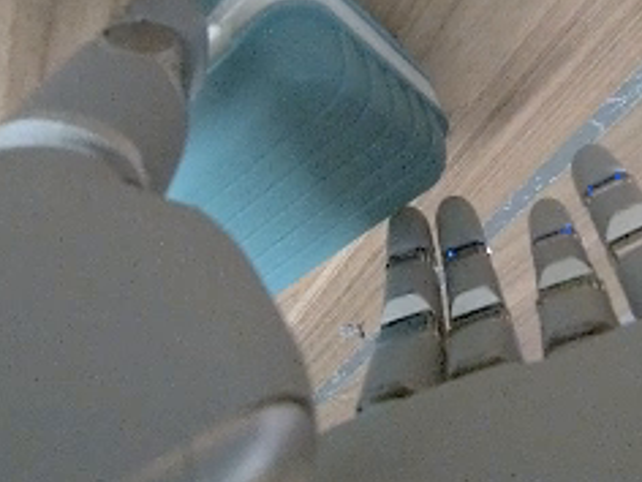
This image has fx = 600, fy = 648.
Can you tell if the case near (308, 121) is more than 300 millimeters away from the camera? no
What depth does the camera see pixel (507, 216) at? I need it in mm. approx. 304 millimeters
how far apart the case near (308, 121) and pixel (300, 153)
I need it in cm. approx. 0.7 centimeters
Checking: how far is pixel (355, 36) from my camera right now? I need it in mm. approx. 140 millimeters
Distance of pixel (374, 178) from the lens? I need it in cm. approx. 15.0 centimeters
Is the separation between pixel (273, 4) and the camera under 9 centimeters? no
